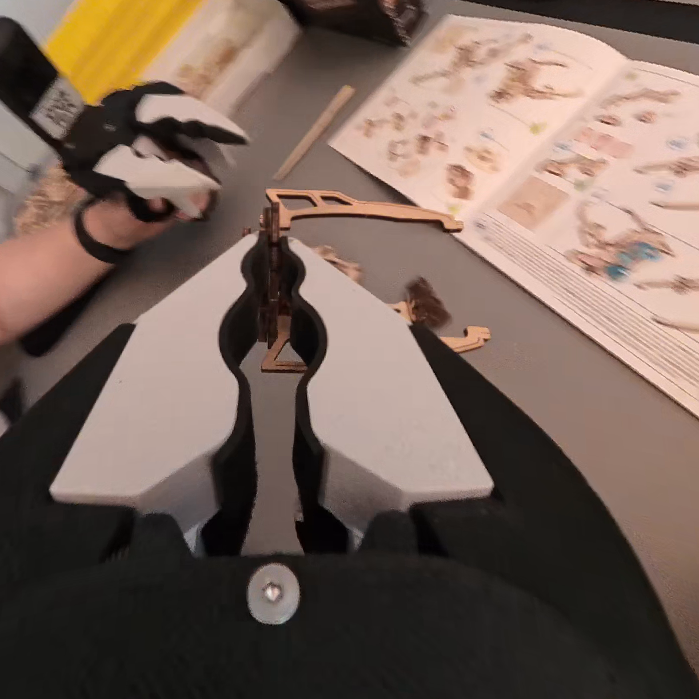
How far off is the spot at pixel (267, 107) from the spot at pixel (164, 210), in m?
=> The distance is about 0.198 m.
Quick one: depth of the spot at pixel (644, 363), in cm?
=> About 23.2 cm from the camera.
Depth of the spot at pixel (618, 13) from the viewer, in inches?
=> Looks like 11.2 in.
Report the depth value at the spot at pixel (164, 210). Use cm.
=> The depth is 30.6 cm.
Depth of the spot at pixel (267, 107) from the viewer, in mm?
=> 430 mm from the camera.
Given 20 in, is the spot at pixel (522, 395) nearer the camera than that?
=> Yes
